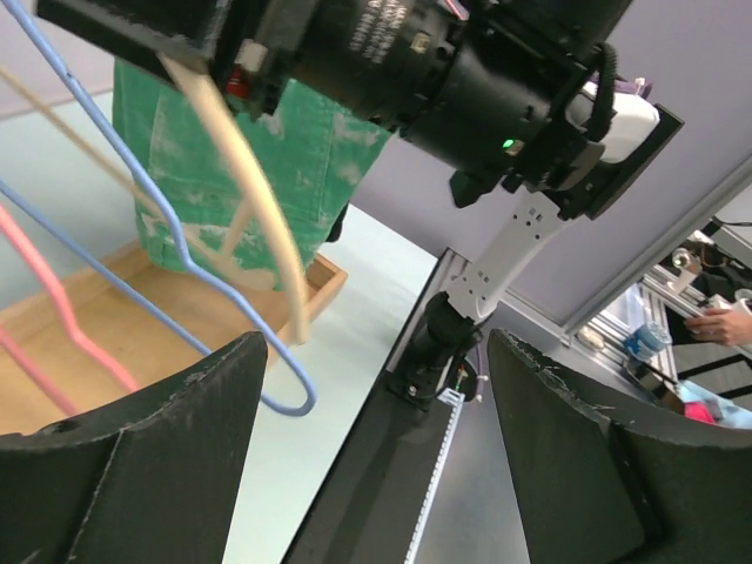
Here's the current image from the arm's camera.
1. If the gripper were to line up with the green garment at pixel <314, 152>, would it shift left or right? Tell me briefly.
left
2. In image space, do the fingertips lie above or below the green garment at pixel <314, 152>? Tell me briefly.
The fingertips appear below the green garment at pixel <314, 152> in the shot.
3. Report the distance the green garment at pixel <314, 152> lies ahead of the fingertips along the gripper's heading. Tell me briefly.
Still 27.4 centimeters.
